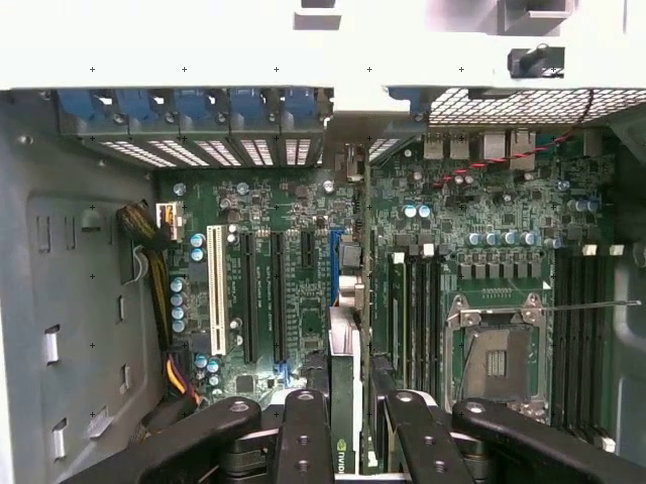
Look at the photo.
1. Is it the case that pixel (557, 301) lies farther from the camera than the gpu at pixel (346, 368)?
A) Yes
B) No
A
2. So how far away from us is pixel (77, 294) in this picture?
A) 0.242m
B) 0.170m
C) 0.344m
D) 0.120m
B
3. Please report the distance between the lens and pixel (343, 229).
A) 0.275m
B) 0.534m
A
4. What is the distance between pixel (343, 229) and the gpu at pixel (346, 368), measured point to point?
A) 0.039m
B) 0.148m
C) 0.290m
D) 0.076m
B
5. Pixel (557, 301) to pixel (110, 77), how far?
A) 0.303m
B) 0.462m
A
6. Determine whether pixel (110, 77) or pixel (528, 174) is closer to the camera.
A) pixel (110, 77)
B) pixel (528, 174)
A
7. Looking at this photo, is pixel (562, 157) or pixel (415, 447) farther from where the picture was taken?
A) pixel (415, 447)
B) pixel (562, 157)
B
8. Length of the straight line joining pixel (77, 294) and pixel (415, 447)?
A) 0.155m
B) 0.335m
A
